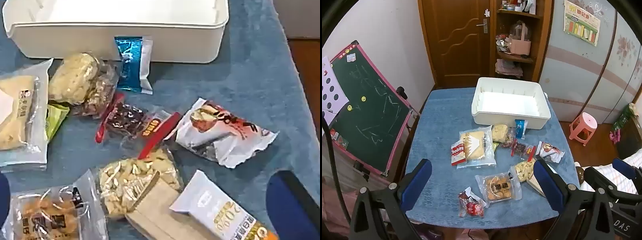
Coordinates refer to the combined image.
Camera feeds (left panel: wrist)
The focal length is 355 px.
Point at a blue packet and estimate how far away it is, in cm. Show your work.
Pixel: (134, 62)
Edge pixels: (132, 37), (132, 92)
Size in the image = 92 - 37 = 55 px
True size ≈ 7.5 cm
Depth = focal length * true size / size in the image = 355 * 7.5 / 55 = 48.4 cm
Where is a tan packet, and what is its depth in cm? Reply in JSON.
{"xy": [178, 236], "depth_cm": 33.4}
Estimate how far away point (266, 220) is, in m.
0.358
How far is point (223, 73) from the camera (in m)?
0.481
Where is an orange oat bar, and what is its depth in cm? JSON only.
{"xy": [229, 221], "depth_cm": 33.0}
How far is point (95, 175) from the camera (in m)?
0.412
